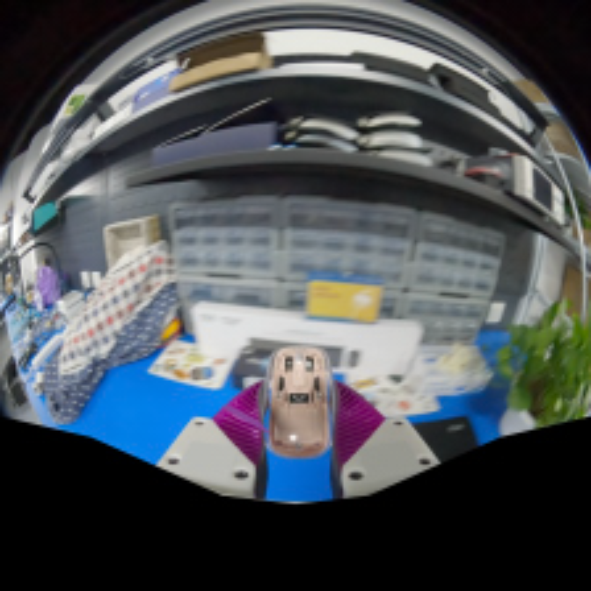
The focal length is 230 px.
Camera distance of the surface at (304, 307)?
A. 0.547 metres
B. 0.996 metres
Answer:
A. 0.547 metres
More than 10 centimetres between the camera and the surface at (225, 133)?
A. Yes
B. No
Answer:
A. Yes
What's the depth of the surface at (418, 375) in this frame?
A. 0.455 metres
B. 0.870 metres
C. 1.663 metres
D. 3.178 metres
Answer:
A. 0.455 metres
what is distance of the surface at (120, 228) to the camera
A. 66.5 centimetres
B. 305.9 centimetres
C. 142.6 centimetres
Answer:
A. 66.5 centimetres
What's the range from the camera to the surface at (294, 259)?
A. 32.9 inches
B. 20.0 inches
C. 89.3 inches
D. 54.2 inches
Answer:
B. 20.0 inches
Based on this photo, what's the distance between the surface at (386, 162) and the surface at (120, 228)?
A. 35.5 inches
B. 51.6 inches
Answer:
A. 35.5 inches
